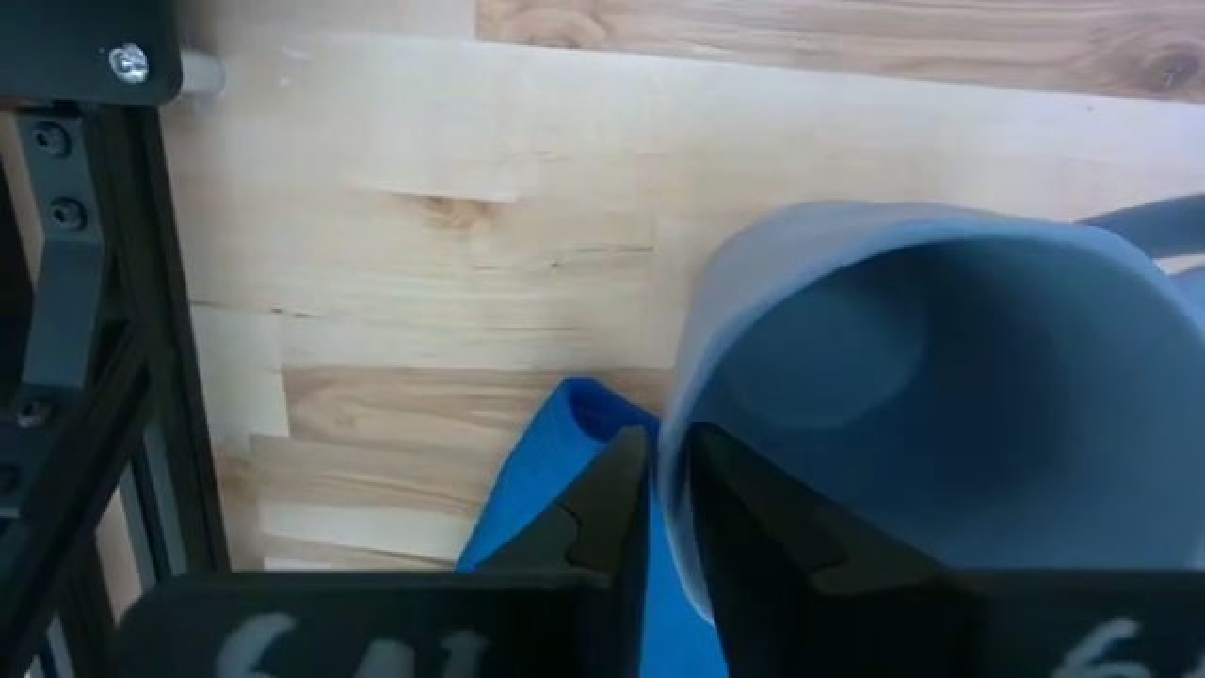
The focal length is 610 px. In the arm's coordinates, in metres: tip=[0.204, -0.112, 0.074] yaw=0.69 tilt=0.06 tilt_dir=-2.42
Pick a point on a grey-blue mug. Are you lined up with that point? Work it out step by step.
Grey-blue mug: at (942, 407)
Going straight down, the gripper lands at: (659, 311)
Gap right in the image ≈ 0.070 m
Gap up in the image ≈ -0.012 m
Image right, in the arm's axes = (cos(yaw), sin(yaw)) = (cos(0.69), sin(0.69)) = (0.771, 0.637)
Image up, in the arm's axes = (-sin(yaw), cos(yaw)) = (-0.637, 0.771)
Move = gap right × image right + gap up × image up = 0.070 × (0.771, 0.637) + (-0.012) × (-0.637, 0.771) = (0.062, 0.035) m
Goal = tip + move = (0.204, -0.112) + (0.062, 0.035) = (0.266, -0.077) m
Distance to move = √(0.062² + 0.035²) = 0.071 m
Lined up (within 0.02 m)? 0.071 ≥ 0.02, so no
